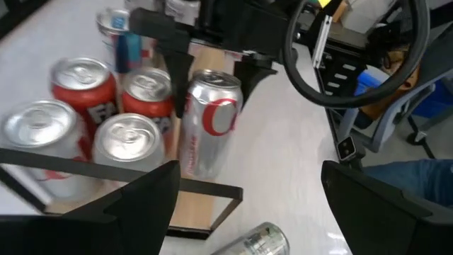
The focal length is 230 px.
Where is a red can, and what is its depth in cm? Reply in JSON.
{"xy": [146, 98], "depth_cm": 24.5}
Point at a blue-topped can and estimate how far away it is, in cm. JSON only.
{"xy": [122, 42], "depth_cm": 29.3}
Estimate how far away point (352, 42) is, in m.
0.82
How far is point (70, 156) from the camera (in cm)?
20.9
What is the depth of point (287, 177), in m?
0.43
